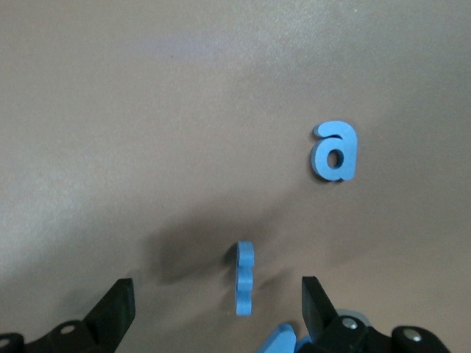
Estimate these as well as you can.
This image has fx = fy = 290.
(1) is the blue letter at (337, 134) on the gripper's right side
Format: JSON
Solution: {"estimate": true}
